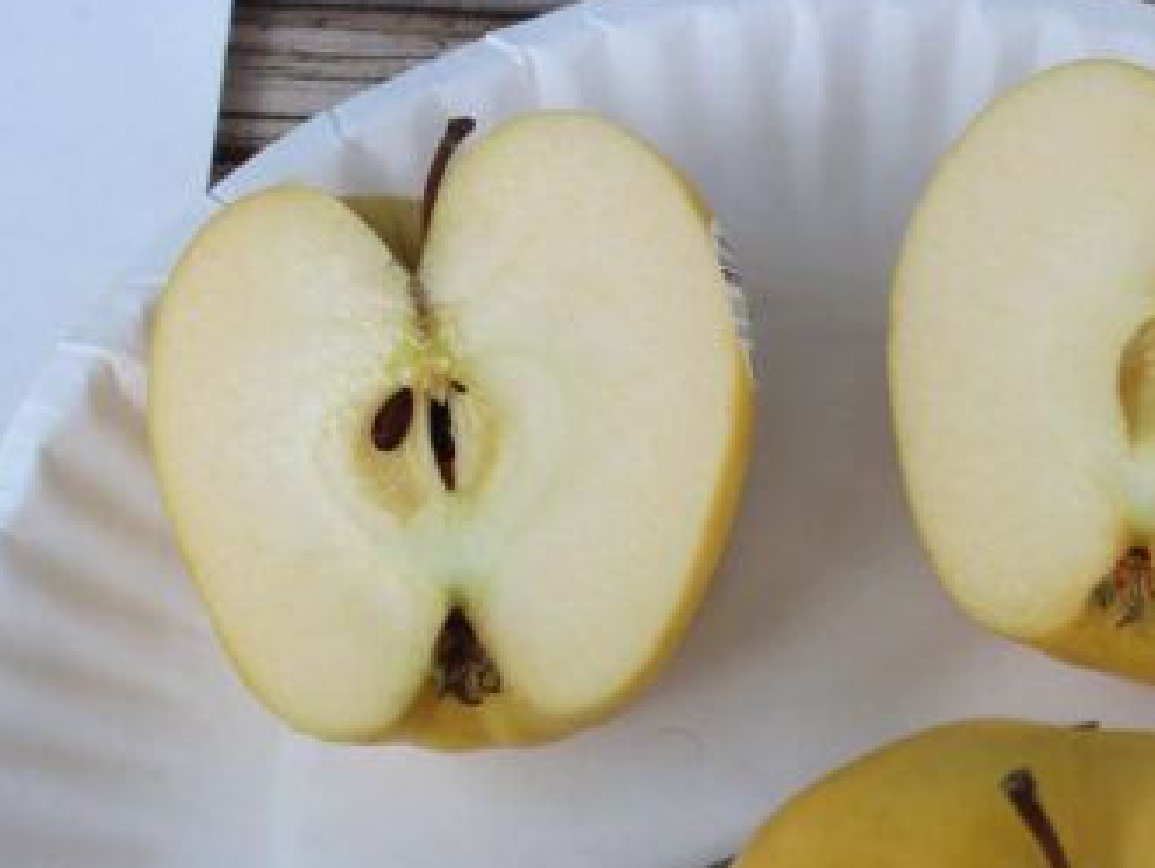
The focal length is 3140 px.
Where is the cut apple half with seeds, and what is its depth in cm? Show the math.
Position in the image: (456, 435)
Opposite edges: (267, 701), (652, 155)
Span in the image = sqrt((652 - 267)^2 + (701 - 155)^2) = 668 px
True span: about 7.7 cm
Depth = focal length * true span / span in the image = 3140 * 7.7 / 668 = 36.2 cm
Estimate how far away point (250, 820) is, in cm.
38.7
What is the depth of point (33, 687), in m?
0.384
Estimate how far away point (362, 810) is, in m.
0.387
